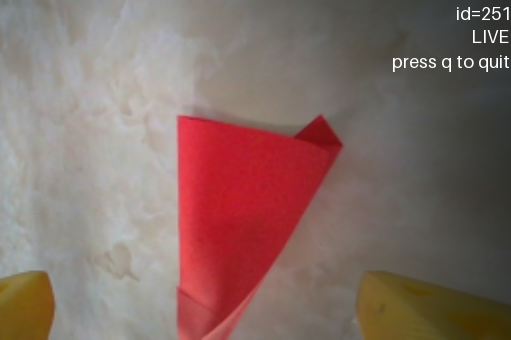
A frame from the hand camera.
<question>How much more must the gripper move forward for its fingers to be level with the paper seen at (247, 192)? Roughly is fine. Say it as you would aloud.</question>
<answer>Seventy millimetres</answer>
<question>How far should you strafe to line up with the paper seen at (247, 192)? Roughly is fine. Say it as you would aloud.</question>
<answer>Nineteen millimetres to the right</answer>
